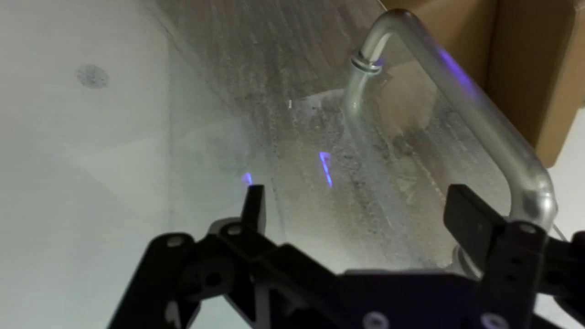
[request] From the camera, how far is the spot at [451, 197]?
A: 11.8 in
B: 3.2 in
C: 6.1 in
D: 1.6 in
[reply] C
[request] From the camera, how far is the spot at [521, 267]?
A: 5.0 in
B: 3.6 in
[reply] B
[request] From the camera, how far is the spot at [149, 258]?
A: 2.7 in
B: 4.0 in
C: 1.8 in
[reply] B
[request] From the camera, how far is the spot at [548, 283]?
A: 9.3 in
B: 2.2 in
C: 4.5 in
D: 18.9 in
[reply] C
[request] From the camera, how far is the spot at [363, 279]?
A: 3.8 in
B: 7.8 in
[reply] A
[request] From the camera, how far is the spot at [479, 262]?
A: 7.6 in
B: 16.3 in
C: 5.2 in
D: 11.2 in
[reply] C
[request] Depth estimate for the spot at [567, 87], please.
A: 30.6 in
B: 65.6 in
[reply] A
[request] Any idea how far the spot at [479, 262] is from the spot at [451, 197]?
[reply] 1.3 in
